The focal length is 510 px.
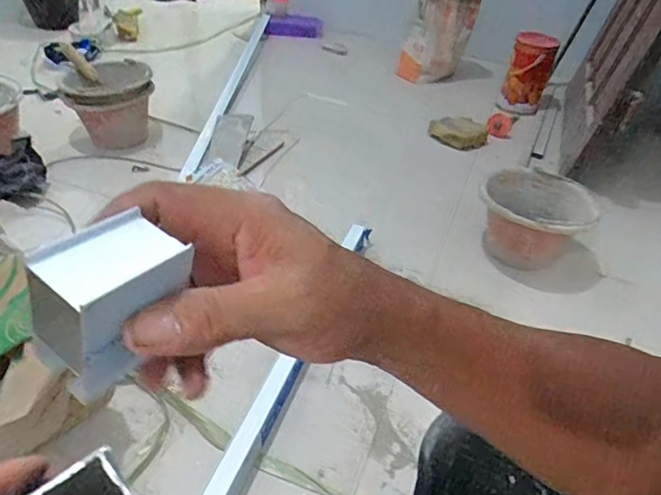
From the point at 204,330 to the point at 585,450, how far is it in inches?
9.39

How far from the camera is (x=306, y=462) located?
82.5 centimetres

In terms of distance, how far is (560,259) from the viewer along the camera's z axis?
1.232 metres

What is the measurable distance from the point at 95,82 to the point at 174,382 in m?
1.457

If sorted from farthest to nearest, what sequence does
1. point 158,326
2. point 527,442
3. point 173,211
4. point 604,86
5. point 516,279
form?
1. point 604,86
2. point 516,279
3. point 527,442
4. point 173,211
5. point 158,326

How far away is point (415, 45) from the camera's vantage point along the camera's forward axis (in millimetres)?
1891

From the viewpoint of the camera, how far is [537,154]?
5.329 feet

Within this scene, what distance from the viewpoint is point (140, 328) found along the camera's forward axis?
199 millimetres

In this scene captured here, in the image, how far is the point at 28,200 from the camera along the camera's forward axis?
1.244 m

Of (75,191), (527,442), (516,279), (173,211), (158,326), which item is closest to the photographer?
(158,326)

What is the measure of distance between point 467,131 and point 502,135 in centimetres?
16.0

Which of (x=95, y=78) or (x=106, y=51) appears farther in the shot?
(x=106, y=51)

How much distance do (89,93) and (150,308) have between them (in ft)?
4.407

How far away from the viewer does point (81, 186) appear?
1342 millimetres

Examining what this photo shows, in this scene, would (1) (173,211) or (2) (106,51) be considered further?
(2) (106,51)

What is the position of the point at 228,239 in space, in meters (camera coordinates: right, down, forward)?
(-0.048, -0.004, 0.236)

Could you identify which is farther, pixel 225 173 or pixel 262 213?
pixel 225 173

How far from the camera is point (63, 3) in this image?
2115 mm

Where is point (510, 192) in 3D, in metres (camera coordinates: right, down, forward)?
(0.431, -0.130, 1.232)

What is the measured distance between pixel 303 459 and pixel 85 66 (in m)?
1.247

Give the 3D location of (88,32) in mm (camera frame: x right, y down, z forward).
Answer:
(-1033, -918, 2149)

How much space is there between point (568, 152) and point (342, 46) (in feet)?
3.314

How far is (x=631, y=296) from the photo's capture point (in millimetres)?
1162
